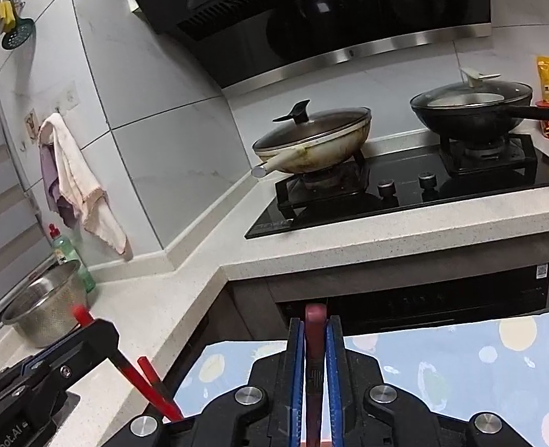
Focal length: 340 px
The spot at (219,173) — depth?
Approximately 1.042 meters.
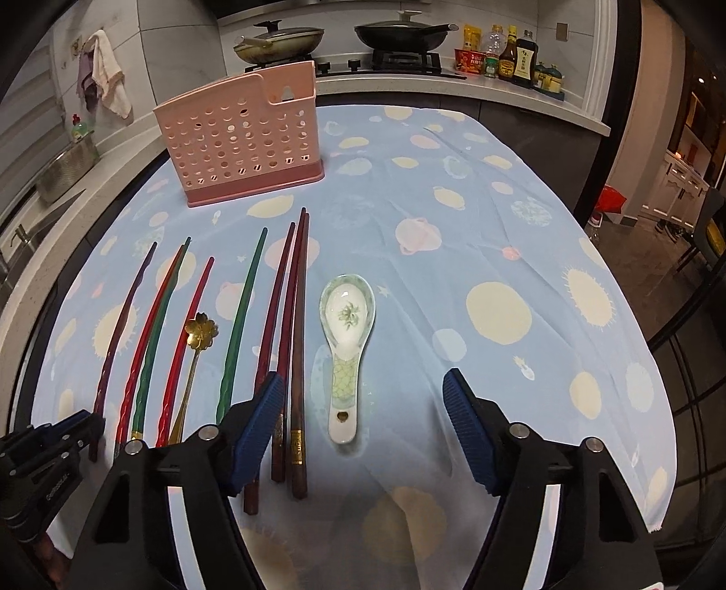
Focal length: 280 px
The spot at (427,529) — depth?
Approximately 0.109 meters.
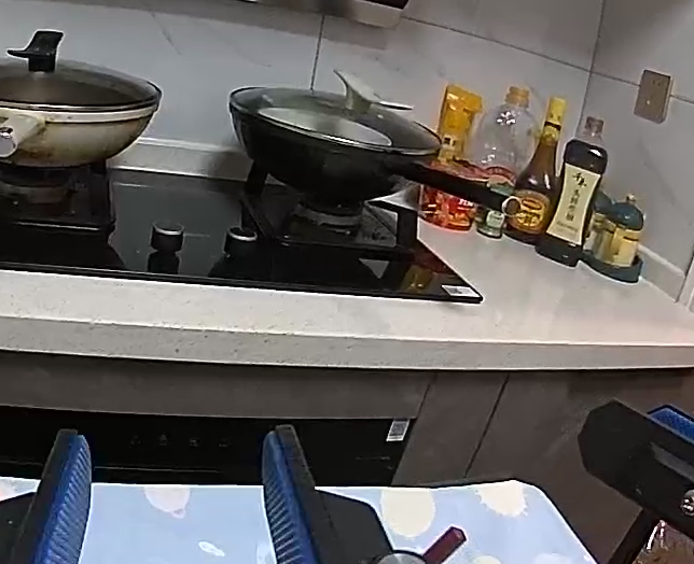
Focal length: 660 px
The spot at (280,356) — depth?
Approximately 0.695 meters.
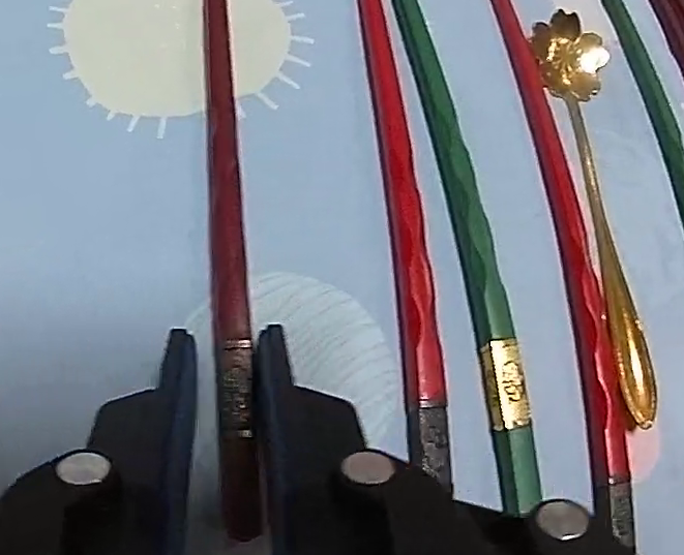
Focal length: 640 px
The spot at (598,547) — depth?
Approximately 0.071 meters.
